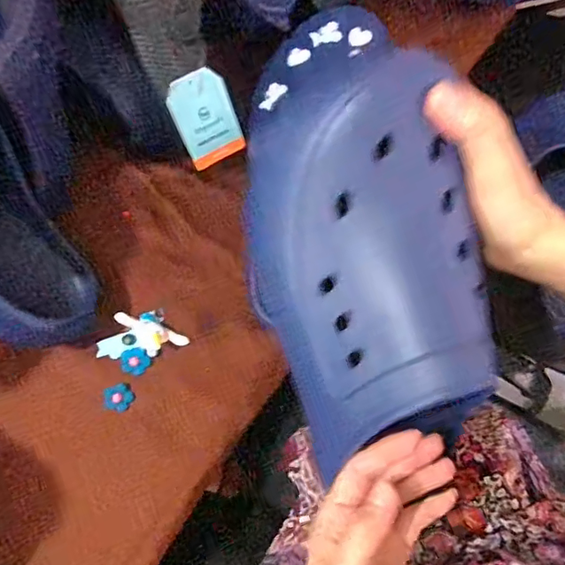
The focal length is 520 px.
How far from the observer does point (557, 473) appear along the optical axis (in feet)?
2.06

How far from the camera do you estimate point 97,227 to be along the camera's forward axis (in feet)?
1.63

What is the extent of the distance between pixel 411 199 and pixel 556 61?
2.094ft

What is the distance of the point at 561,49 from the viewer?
0.75 meters

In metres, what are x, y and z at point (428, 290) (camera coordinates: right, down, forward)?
(0.078, 0.006, 0.274)

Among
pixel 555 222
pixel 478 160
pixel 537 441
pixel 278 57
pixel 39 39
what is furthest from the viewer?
pixel 537 441

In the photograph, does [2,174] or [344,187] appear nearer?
[344,187]

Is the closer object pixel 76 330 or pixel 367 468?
pixel 367 468

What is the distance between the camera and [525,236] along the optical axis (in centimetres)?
28.8

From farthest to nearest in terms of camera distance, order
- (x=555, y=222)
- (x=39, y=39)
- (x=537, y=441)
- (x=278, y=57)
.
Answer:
1. (x=537, y=441)
2. (x=278, y=57)
3. (x=39, y=39)
4. (x=555, y=222)

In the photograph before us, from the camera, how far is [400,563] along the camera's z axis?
0.30 m

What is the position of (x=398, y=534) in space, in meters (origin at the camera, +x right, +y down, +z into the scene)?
(0.074, 0.159, 0.308)

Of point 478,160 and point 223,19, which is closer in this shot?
point 478,160

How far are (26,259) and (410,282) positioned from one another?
33.0 cm

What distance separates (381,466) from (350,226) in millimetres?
140

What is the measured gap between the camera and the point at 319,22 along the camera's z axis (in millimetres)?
514

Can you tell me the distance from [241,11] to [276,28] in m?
0.04

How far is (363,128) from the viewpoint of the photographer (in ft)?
0.88

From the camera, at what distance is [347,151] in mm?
270

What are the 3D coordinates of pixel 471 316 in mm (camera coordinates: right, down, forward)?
(100, 19, 269)

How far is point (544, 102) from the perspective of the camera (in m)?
0.76

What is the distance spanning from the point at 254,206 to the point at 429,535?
306 mm

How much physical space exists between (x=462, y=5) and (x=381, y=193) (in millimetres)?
402
